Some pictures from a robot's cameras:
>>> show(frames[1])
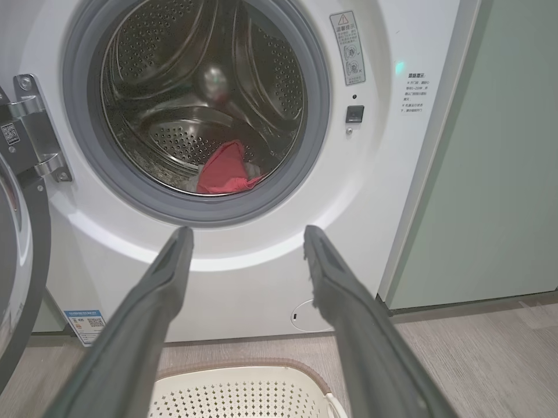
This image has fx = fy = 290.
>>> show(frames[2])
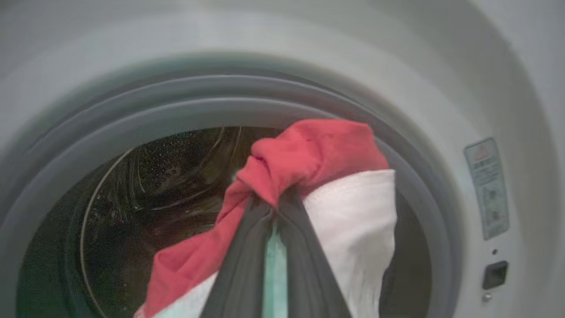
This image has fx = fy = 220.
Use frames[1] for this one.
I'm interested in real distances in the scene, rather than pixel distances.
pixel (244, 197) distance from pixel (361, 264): 239 millimeters
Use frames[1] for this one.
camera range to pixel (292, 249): 479 millimeters
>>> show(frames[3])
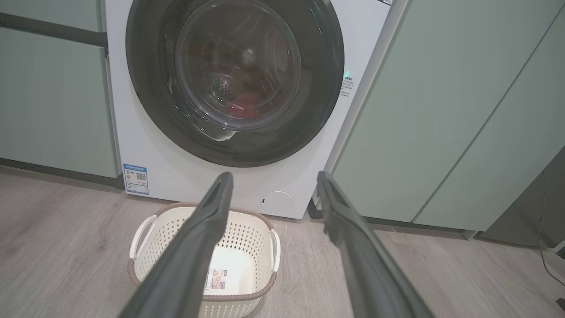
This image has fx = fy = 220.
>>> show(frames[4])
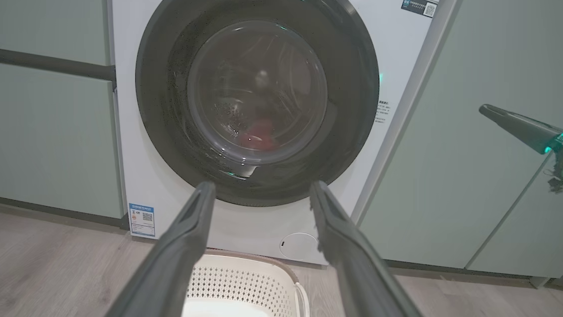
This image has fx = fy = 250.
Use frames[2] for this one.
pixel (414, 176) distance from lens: 142 millimeters
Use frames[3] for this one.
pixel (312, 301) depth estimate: 573 millimeters
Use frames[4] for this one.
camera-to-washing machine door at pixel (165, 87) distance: 495 millimeters
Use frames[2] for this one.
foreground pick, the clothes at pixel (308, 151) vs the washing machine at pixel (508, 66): the clothes
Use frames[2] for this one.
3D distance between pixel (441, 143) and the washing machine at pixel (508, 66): 59 millimeters
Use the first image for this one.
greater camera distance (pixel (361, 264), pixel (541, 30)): pixel (361, 264)
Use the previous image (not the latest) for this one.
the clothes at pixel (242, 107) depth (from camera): 594 millimeters
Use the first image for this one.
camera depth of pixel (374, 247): 497 millimeters
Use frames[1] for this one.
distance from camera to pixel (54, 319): 519 millimeters
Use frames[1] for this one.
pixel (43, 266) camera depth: 334 millimeters
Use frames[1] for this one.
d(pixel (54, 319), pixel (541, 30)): 894 millimeters
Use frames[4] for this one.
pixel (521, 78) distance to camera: 534 millimeters
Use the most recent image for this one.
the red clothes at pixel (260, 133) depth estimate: 590 millimeters
